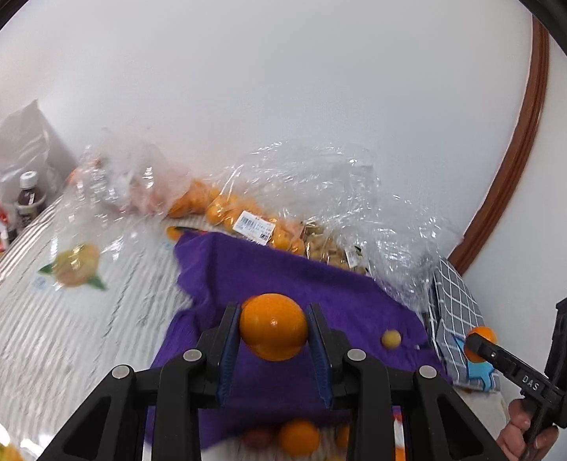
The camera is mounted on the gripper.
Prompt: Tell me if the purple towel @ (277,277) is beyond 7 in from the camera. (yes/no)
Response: yes

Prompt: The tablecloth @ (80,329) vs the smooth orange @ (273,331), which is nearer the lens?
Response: the smooth orange

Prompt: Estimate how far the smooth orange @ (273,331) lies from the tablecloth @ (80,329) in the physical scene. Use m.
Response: around 0.183 m

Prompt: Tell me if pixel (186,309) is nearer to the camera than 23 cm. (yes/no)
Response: yes

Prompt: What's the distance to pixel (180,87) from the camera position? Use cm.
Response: around 34.6 cm

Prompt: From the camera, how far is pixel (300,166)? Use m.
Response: around 0.407 m

